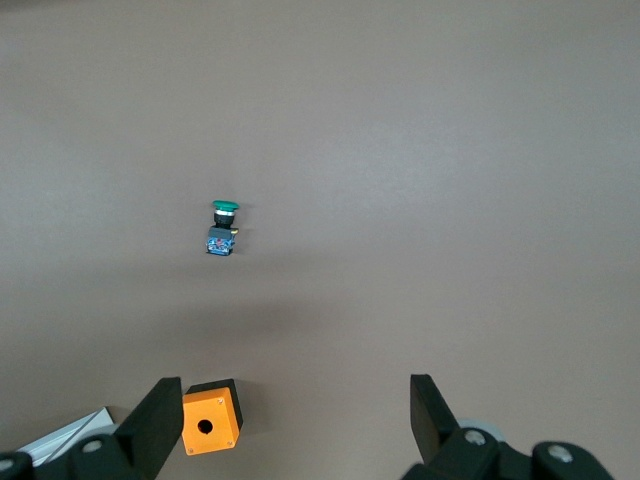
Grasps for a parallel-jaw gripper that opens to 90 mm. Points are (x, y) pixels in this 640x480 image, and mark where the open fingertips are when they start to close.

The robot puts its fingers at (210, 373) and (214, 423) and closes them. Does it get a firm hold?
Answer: No

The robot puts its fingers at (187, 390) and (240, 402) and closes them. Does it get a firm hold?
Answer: Yes

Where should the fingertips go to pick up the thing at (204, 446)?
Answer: [[188, 419], [242, 409]]

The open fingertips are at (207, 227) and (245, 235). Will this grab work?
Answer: Yes

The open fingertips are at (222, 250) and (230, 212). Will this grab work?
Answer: No

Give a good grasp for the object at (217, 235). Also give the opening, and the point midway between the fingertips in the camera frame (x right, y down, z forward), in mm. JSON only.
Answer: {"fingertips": [[208, 223], [245, 232]], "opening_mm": 58, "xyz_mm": [-144, -20, 584]}

